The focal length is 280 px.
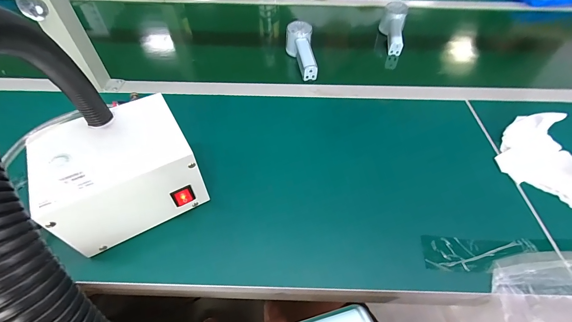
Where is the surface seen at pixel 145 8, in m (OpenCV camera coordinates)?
(-0.582, -0.634, 1.168)

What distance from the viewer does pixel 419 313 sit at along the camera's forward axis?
19.06 inches

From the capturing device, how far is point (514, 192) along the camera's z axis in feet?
1.335

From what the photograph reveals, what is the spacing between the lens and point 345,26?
53.37 inches

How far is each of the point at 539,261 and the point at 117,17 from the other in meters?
1.364

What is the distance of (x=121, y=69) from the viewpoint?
93.1 cm

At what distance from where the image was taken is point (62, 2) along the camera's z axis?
442 millimetres

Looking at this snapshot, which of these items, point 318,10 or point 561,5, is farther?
point 318,10

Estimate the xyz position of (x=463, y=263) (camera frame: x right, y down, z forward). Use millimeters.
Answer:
(214, 123, 340)

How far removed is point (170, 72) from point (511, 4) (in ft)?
3.780

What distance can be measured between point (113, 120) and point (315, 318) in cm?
31.8

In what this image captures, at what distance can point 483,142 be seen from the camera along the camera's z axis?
46.9 cm

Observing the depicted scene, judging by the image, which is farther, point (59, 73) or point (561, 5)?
point (561, 5)

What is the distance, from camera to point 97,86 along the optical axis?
20.82 inches

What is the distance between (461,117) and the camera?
1.645 feet

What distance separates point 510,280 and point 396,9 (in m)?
0.627

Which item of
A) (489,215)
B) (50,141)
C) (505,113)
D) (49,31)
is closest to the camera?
(50,141)

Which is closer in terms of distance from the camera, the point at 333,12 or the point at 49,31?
the point at 49,31

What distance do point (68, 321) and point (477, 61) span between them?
2.116 metres

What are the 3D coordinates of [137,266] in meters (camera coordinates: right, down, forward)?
(-0.196, 0.140, 0.373)

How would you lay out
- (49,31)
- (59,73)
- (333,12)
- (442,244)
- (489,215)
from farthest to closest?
(333,12) → (49,31) → (489,215) → (442,244) → (59,73)

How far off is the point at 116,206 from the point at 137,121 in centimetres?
10.5

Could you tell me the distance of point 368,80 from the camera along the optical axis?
1444 mm
